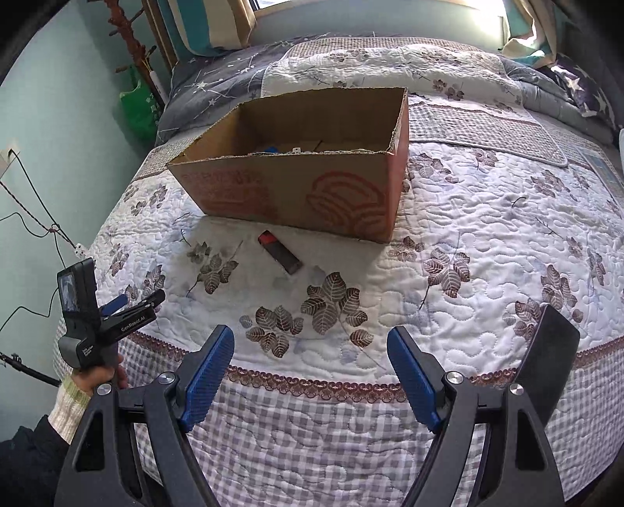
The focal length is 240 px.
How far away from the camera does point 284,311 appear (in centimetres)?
27.0

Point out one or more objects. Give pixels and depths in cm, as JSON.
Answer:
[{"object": "red-and-black lighter", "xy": [280, 252], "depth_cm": 30.9}]

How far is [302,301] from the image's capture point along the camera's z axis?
0.272 m

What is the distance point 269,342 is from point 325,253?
0.127 m

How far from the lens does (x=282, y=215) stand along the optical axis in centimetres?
32.3

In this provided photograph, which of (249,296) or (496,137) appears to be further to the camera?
(496,137)

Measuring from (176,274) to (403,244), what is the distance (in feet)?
1.120

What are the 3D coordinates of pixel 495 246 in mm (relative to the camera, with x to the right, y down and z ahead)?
(240, -26, 240)

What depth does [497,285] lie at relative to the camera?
0.215 meters

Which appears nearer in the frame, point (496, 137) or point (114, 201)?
point (496, 137)

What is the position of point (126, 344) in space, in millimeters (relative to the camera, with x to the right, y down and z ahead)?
(-301, 128, 297)

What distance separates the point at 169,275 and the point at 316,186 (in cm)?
28.1

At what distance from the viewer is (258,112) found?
413 mm

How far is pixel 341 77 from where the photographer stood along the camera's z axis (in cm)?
54.1

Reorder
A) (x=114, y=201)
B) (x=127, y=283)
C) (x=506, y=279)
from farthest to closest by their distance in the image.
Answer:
(x=114, y=201), (x=127, y=283), (x=506, y=279)

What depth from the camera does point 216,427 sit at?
0.206 meters

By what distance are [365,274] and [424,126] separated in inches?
14.74

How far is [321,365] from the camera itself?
0.746 feet
